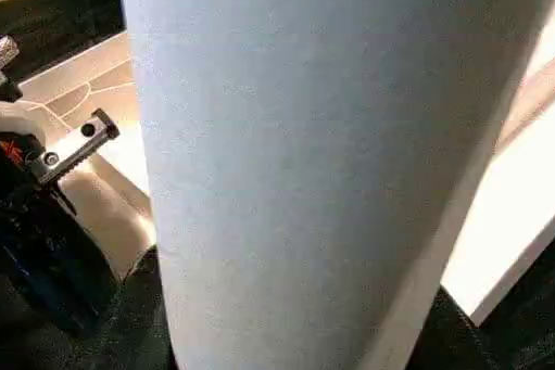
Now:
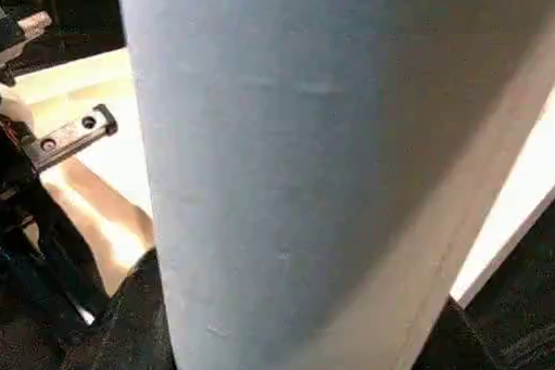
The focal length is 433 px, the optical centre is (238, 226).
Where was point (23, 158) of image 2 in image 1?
[26, 178]
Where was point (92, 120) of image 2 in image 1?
[92, 127]
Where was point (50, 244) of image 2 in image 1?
[63, 256]
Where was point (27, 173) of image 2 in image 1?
[32, 191]
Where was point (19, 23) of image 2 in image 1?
out of view
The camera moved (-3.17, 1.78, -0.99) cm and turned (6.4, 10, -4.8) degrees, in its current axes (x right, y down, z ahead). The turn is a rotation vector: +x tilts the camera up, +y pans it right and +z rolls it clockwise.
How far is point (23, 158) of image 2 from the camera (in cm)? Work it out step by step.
Match in image 1: (26, 178)
Lens distortion: small
Without the rotation = (26, 178) rotated by (-6.4, -10, 4.8) degrees = (-72, 201)
Disparity in x = -72 - 23 = -95 px
Pixels from centre = -72 - 238 = -310 px
Depth = (focal length * move right - pixels from centre * move ahead) / disparity = (433 * (-3.17) - (-310) * (-0.99)) / (-95) = (-1372.61 - 306.9) / (-95) = -1679.51 / (-95) = 17.7 cm
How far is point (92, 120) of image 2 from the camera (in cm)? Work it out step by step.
Match in image 1: (92, 127)
Lens distortion: small
Without the rotation = (92, 127) rotated by (-6.4, -10, 4.8) degrees = (14, 156)
Disparity in x = 14 - 92 = -78 px
Pixels from centre = 14 - 238 = -224 px
Depth = (focal length * move right - pixels from centre * move ahead) / disparity = (433 * (-3.17) - (-224) * (-0.99)) / (-78) = (-1372.61 - 221.76) / (-78) = -1594.37 / (-78) = 20.4 cm
